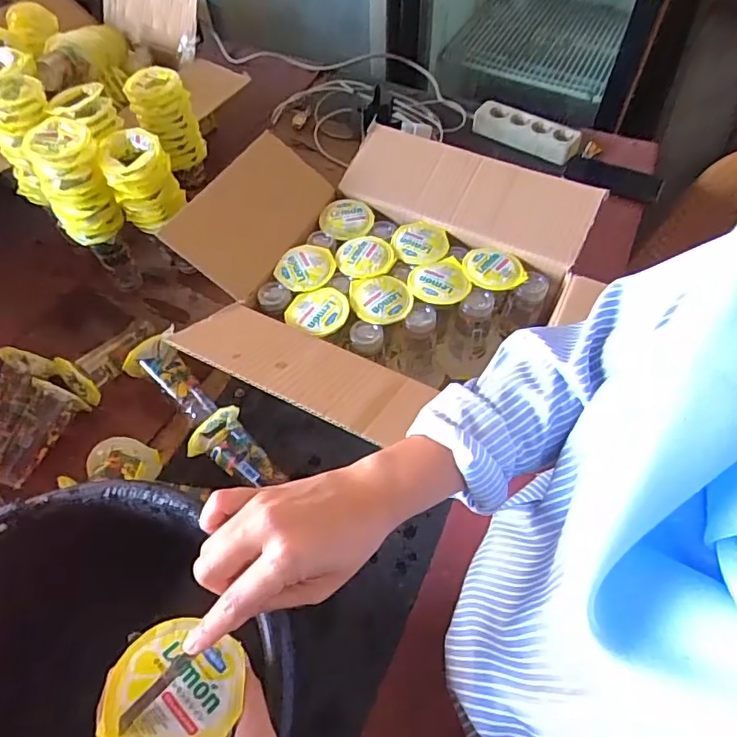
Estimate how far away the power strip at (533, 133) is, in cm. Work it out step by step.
Edge pixels: (473, 115), (577, 151)
Physical size ≈ 21.1 cm
Size in the image = √((577 − 473)² + (151 − 115)²) = 110 px
Focal length ≈ 540 px
Depth = focal length × physical size ÷ size in the image = 540 × 21.1 ÷ 110 = 103.6 cm
